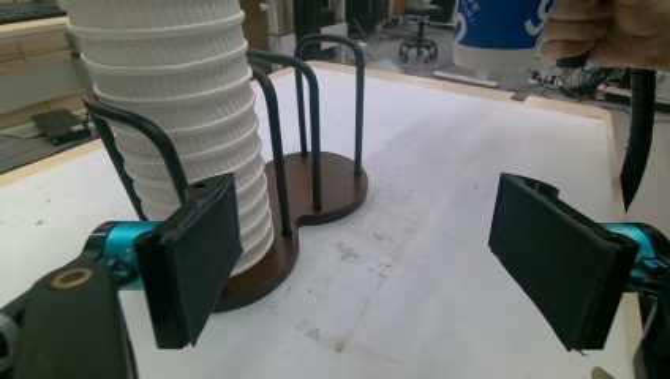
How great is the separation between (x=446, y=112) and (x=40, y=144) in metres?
2.156

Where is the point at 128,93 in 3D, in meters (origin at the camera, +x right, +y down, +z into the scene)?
(-0.092, -0.043, 0.152)

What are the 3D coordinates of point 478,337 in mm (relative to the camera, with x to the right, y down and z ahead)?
(84, 87, 201)

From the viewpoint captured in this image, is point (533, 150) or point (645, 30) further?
point (533, 150)

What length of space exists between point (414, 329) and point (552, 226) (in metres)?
0.148

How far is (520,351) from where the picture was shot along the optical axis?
0.194m

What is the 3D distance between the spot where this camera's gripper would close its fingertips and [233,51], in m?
0.108

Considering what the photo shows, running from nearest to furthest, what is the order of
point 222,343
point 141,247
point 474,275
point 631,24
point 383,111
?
1. point 141,247
2. point 222,343
3. point 474,275
4. point 631,24
5. point 383,111

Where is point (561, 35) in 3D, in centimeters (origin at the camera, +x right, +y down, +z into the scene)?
(19.4, -13.2, 29.1)

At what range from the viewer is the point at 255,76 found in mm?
201

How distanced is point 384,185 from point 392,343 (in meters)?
0.165

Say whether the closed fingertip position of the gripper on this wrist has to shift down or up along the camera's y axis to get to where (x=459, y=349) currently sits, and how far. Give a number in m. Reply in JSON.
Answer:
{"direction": "down", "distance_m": 0.084}

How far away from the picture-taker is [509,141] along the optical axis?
41.4 centimetres

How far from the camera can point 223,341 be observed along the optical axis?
0.654ft

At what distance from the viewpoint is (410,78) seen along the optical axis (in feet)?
2.072

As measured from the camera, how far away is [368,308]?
0.218 meters

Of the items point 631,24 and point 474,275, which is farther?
point 631,24

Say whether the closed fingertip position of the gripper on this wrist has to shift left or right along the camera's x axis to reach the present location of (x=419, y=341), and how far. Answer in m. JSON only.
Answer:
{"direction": "right", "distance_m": 0.039}

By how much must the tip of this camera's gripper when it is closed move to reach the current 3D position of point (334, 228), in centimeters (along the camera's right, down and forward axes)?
(-1.0, 2.4, 16.8)

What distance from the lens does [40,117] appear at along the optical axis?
2005 mm

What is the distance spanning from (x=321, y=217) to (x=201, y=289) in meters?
0.204

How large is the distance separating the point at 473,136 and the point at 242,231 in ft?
1.064

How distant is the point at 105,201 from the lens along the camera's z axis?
0.314 metres

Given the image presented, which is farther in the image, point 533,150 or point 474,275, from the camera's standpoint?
point 533,150

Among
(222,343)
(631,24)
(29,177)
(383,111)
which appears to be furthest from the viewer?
(383,111)

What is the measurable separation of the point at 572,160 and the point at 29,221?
1.746 feet

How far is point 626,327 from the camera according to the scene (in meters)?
0.205
